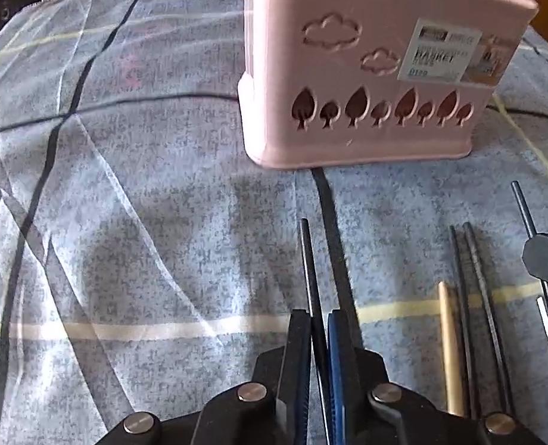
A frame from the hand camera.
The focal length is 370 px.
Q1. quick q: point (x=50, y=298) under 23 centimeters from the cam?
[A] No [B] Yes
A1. B

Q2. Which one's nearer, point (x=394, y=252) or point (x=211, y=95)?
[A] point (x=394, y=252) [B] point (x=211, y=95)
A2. A

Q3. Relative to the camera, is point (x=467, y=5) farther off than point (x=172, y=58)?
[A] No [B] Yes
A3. A

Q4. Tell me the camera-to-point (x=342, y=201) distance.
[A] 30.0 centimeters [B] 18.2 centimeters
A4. B

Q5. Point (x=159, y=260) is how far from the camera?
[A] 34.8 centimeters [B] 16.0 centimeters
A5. B

